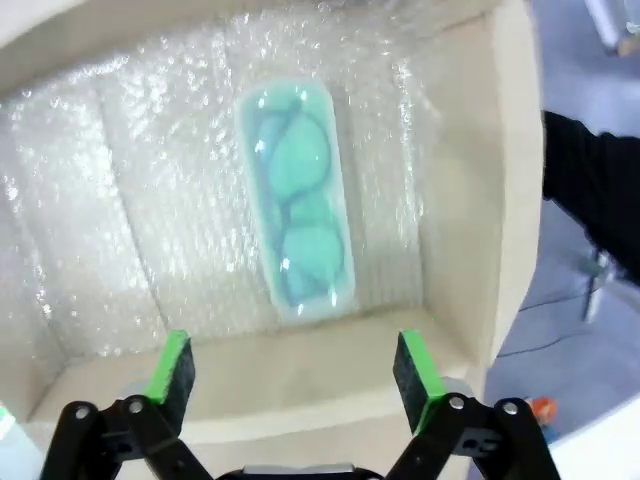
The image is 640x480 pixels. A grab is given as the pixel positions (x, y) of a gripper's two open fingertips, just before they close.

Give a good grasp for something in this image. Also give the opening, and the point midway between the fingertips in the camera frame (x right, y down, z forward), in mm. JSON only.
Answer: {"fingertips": [[238, 212], [357, 194]], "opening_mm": 82, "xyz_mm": [-15, -29, 242]}

